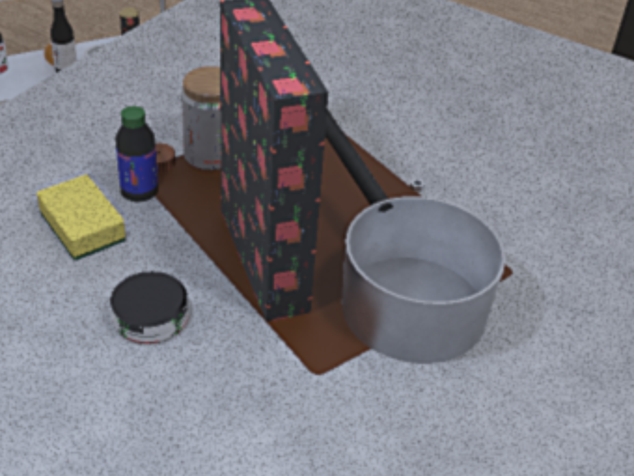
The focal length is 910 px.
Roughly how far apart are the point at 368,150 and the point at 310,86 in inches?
17.36

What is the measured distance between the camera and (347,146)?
1093 millimetres

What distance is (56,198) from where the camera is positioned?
3.631 ft

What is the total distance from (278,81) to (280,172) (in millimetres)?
91

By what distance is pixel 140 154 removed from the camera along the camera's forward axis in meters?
1.115

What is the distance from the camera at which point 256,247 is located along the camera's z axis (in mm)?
1005

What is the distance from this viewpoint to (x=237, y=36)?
3.001 feet

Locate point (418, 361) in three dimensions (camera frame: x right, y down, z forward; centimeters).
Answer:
(10.9, 13.2, 99.2)

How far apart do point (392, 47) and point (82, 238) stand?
26.18 inches

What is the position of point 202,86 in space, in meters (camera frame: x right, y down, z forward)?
(-0.146, -0.193, 1.152)

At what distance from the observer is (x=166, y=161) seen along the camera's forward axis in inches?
47.45

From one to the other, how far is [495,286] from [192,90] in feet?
1.487

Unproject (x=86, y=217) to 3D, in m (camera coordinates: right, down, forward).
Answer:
(-0.277, -0.025, 1.085)

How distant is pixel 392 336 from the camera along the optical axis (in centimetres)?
97.5

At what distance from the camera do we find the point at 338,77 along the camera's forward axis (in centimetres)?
141.6

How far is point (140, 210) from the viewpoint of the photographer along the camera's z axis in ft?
3.787

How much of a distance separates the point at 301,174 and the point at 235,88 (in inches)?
5.38
